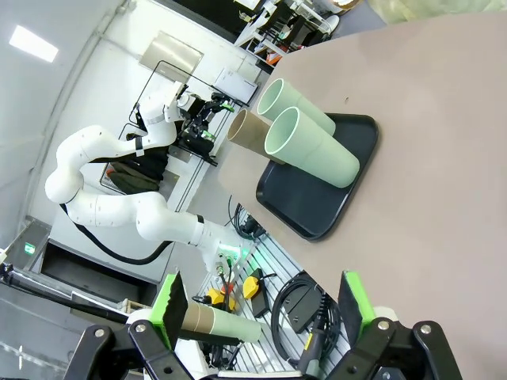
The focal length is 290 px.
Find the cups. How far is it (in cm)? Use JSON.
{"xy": [313, 154], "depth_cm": 44.1}
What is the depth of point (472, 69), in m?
0.34
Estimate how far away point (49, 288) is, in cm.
271.4
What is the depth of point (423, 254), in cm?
32.9
